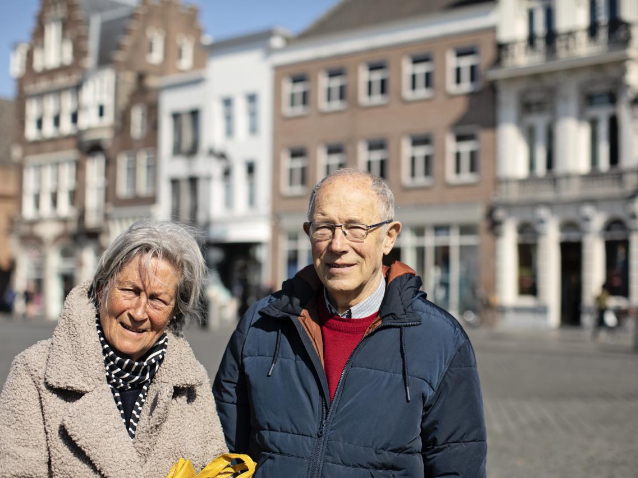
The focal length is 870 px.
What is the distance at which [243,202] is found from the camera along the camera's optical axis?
3931cm

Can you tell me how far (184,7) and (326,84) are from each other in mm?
16693

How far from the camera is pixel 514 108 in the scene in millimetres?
30827

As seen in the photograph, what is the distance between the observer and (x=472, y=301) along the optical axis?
103 feet

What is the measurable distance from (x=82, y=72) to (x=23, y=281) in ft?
39.3

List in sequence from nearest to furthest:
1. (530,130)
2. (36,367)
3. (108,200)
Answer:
(36,367), (530,130), (108,200)

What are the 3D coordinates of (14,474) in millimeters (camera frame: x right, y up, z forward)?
(-928, -720, 2657)

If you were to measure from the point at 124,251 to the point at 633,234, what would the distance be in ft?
88.2

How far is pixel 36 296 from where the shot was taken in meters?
46.0

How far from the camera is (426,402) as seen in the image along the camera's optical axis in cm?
304

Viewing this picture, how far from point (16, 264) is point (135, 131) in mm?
11255

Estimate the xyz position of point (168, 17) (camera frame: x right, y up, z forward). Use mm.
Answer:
(-8412, 12354, 48550)

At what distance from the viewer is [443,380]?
3.07m

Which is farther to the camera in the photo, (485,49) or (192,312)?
(485,49)

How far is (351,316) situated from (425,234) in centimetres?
3031

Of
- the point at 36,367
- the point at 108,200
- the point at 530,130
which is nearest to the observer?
the point at 36,367

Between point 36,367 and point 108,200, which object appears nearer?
point 36,367

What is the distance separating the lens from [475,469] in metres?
3.06

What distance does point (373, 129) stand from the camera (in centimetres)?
3470

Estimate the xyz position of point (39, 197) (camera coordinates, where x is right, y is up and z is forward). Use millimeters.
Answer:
(-15785, 2345, 49275)

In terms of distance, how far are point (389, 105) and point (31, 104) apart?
25.2 m

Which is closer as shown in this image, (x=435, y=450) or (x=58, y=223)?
(x=435, y=450)

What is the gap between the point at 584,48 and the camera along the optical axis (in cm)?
2900
